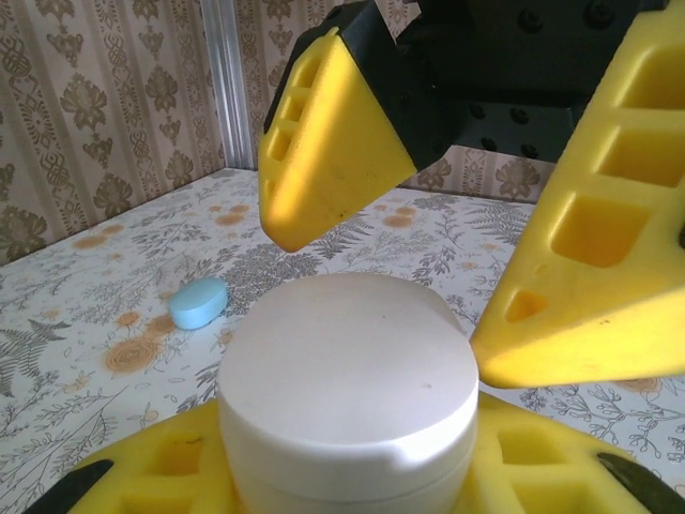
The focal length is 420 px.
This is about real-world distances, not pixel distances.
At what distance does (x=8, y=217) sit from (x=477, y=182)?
26.40 inches

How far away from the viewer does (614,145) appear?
0.202 feet

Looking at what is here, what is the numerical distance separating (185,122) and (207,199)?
0.558 ft

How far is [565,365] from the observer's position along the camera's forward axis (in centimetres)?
6.7

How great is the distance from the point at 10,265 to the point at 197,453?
0.573 m

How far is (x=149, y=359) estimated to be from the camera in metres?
0.345

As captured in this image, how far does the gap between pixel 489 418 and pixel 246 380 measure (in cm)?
3.9

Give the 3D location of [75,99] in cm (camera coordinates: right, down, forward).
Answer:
(-36.3, -21.3, 55.4)

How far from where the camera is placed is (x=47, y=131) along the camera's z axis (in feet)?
1.736

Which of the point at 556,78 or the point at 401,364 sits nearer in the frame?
the point at 401,364

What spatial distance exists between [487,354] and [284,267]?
41.9 centimetres

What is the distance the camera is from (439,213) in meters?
0.606

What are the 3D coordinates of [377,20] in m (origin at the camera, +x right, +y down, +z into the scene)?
(0.009, -0.072, 0.126)

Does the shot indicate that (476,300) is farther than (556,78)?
Yes

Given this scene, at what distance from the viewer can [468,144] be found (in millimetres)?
157

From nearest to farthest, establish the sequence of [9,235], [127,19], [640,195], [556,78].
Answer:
[640,195]
[556,78]
[9,235]
[127,19]

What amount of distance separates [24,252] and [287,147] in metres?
0.557

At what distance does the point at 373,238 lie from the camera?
1.764 ft

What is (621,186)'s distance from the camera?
0.058 metres

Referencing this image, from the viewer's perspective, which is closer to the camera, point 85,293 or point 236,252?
point 85,293

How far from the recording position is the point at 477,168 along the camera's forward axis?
2.274ft

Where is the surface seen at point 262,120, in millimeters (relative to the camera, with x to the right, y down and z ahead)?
(-164, -269, 818)

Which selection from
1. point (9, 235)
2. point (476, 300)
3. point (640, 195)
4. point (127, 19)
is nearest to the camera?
point (640, 195)
